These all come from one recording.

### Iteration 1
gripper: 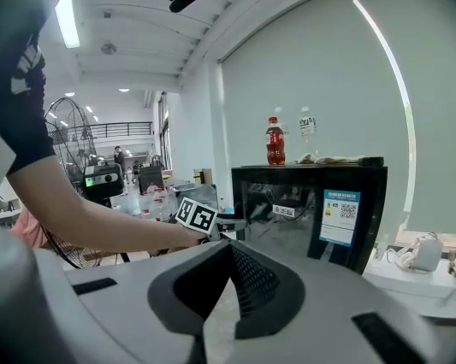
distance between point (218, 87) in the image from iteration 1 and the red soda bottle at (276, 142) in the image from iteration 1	165 centimetres.

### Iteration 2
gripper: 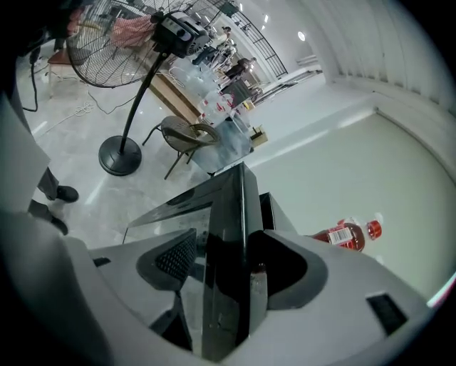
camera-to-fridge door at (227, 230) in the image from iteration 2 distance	10 centimetres.
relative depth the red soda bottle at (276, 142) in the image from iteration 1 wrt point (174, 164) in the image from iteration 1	-290 centimetres.
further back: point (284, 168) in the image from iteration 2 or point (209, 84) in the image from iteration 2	Point (209, 84) in the image from iteration 2.
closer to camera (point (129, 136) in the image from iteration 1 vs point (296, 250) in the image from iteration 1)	Point (296, 250) in the image from iteration 1.
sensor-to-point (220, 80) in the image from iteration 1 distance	153 centimetres.
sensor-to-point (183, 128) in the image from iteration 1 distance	235 centimetres.
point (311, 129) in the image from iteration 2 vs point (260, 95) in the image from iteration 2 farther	Point (260, 95) in the image from iteration 2.
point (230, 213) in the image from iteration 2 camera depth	11 centimetres.
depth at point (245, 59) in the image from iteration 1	114 centimetres.
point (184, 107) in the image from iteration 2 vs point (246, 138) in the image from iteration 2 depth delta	42 centimetres.
